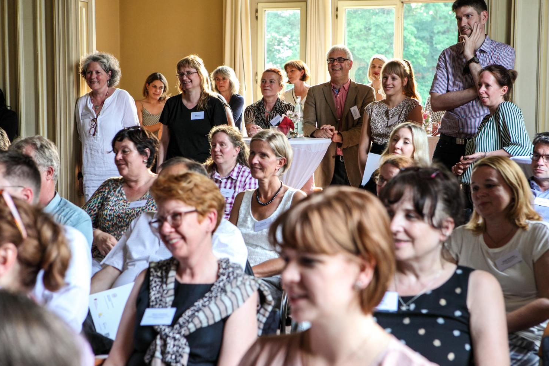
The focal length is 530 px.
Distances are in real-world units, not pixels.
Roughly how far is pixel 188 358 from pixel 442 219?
896 millimetres

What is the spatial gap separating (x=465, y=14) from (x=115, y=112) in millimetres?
3306

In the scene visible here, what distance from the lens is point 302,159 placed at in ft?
16.3

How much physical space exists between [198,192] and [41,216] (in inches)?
19.7

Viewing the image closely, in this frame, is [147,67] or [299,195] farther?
[147,67]

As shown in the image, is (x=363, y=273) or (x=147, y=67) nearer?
(x=363, y=273)

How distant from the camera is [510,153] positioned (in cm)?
334

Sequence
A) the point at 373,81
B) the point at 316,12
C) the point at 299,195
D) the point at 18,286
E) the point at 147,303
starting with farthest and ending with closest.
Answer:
the point at 316,12, the point at 373,81, the point at 299,195, the point at 147,303, the point at 18,286

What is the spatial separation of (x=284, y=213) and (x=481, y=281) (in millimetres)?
810

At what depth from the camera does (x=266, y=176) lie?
3.20 meters

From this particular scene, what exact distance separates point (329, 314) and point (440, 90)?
3182 mm

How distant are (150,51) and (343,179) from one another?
5036 millimetres

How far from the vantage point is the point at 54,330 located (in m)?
0.62

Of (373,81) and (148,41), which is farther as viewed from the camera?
(148,41)

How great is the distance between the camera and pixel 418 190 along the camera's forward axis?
5.51ft

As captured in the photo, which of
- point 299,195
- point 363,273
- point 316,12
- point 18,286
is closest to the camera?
point 363,273

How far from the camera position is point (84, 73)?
201 inches

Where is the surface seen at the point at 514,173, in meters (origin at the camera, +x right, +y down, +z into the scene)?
(0.99, -0.04, 2.19)

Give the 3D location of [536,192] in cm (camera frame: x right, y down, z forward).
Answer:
(167, 6, 338)

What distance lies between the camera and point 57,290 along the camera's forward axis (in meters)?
1.47

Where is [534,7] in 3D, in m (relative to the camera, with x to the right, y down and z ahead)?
(2.04, -1.38, 4.19)

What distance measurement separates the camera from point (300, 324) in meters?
1.65

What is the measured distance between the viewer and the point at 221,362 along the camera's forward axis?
1597 mm
